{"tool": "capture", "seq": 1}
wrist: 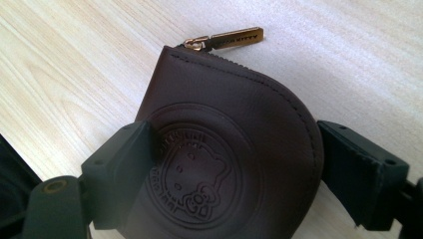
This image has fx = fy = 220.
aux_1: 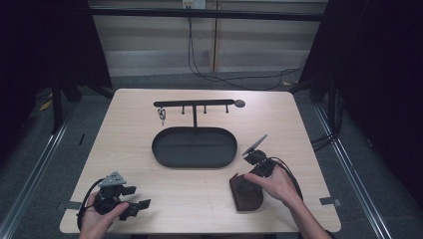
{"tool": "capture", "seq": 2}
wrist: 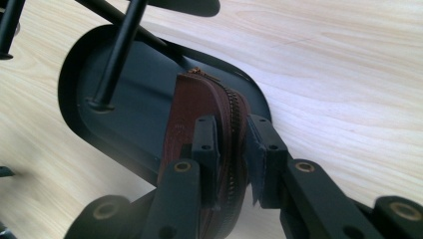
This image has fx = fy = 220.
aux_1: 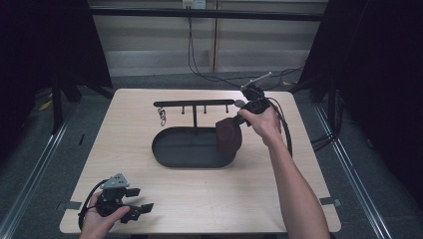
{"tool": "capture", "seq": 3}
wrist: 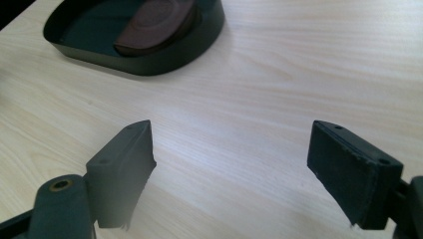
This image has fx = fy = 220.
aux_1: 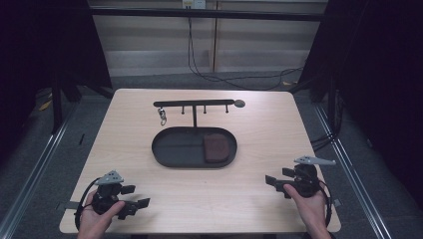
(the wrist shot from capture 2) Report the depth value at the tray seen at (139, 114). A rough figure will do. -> That's 283 mm.
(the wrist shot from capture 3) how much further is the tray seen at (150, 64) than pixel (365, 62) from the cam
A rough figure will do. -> The tray seen at (150, 64) is farther by 49 mm.
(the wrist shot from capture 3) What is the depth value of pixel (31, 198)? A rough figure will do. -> The camera is 205 mm from pixel (31, 198).
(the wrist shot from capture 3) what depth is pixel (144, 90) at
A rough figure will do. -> 237 mm from the camera.
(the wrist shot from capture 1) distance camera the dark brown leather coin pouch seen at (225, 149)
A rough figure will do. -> It's roughly 88 mm from the lens.
